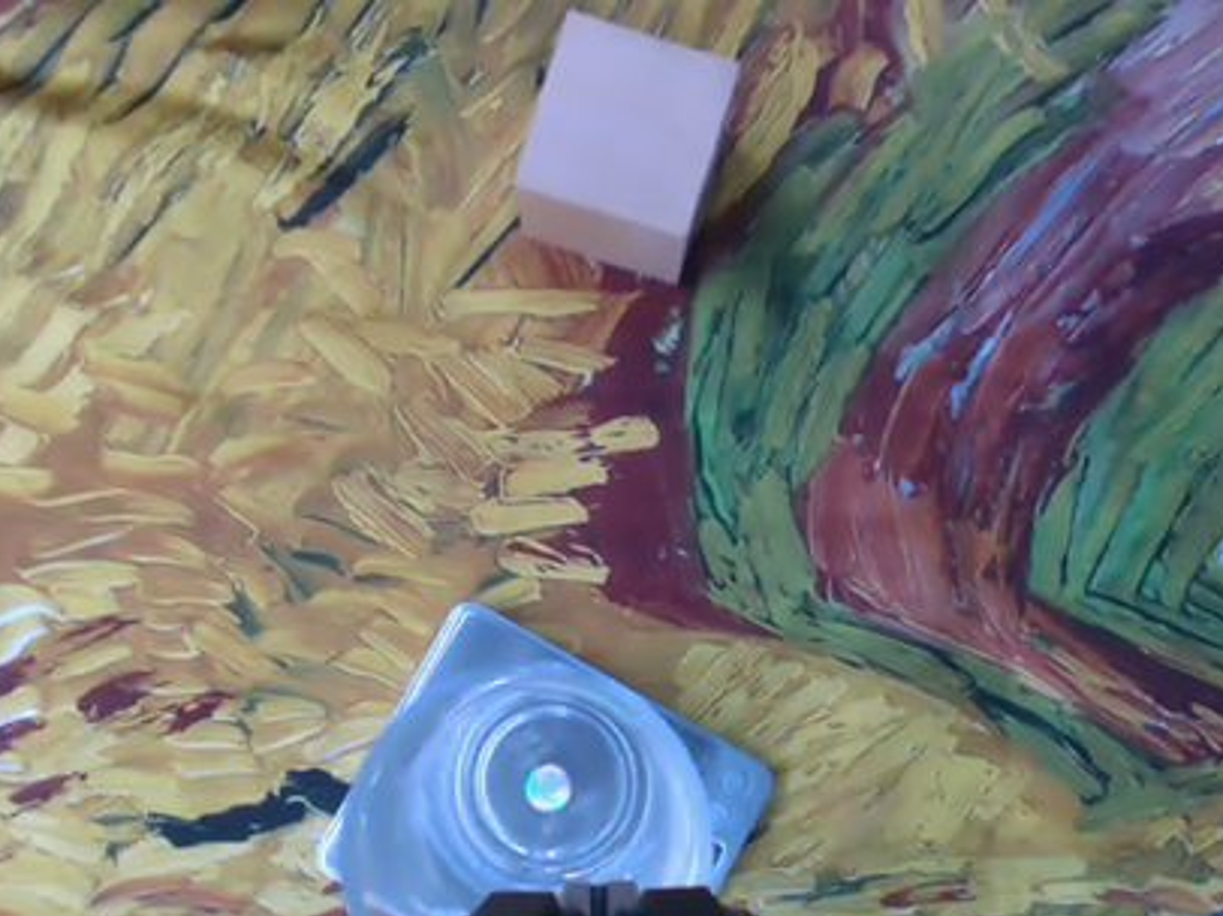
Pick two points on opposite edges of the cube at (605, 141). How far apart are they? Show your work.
True size ~ 5.8 cm
Opposite edges: (533, 119), (709, 174)
Size in pixels = sqrt((709 - 533)**2 + (174 - 119)**2) = 184 px
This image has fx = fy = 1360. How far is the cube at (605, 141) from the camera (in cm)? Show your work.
Distance = focal length * true size / size in pixels = 1360 * 5.8 / 184 = 42.9 cm
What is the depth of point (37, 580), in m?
0.480
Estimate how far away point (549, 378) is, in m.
0.484
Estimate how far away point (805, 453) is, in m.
0.484
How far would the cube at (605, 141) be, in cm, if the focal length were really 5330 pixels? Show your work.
Distance = focal length * true size / size in pixels = 5330 * 5.8 / 184 = 168.0 cm
